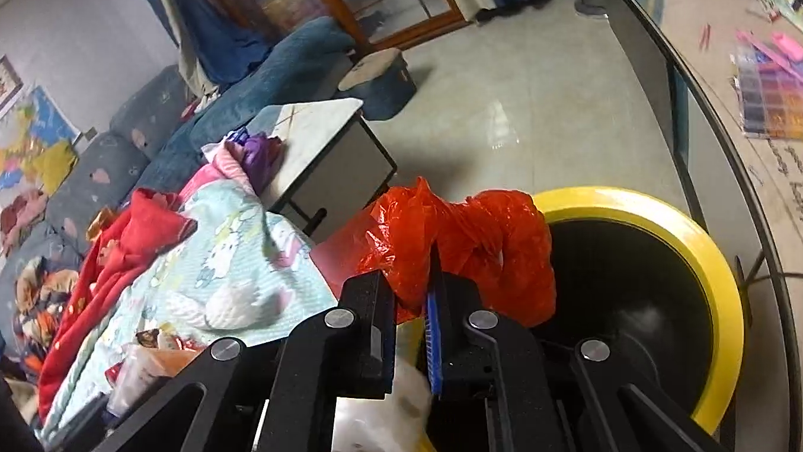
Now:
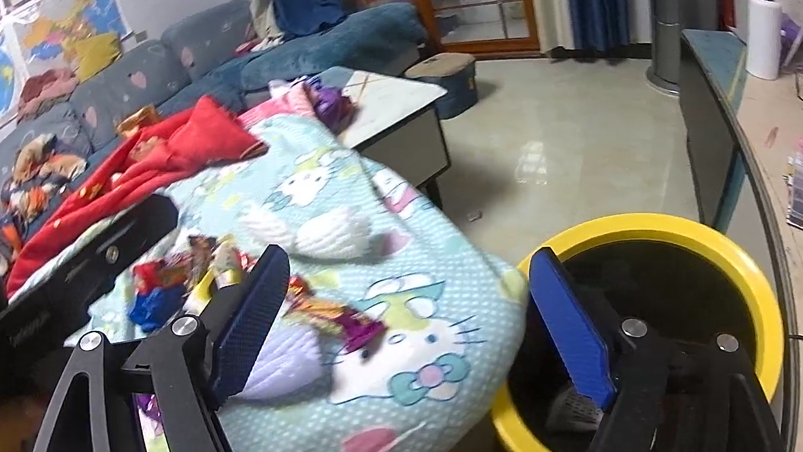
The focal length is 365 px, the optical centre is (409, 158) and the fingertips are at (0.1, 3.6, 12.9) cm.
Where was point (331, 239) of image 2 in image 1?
[225, 314]
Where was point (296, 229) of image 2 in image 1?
[205, 308]
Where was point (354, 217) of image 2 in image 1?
[238, 288]
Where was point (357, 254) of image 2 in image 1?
[252, 321]
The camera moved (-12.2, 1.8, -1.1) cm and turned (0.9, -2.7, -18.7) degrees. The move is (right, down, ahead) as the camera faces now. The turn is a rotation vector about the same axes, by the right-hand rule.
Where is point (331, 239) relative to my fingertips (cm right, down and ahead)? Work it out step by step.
Same point in image 1: (225, 314)
Lens distortion: too large to triangulate
Estimated depth: about 29.0 cm
Right of the camera: about -6.4 cm
Down from the camera: about 6.7 cm
Offset = (right, down, depth) - fingertips = (-6.4, 6.7, 29.0) - (0.1, 3.6, 12.9) = (-6.5, 3.1, 16.1) cm
Is that point where the fingertips would close? no
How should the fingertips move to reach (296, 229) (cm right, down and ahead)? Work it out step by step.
Same point in image 1: (205, 308)
Lens distortion: too large to triangulate
Estimated depth: about 31.7 cm
Right of the camera: about -10.3 cm
Down from the camera: about 6.5 cm
Offset = (right, down, depth) - fingertips = (-10.3, 6.5, 31.7) - (0.1, 3.6, 12.9) = (-10.4, 2.9, 18.8) cm
Is that point where the fingertips would close? no
